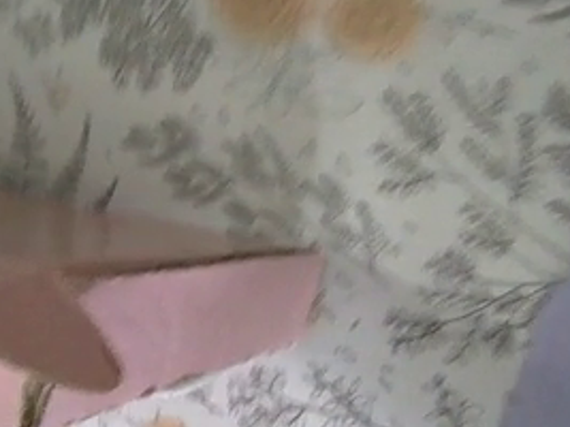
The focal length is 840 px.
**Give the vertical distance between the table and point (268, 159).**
About 0.000 metres.

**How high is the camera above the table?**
About 0.260 metres.

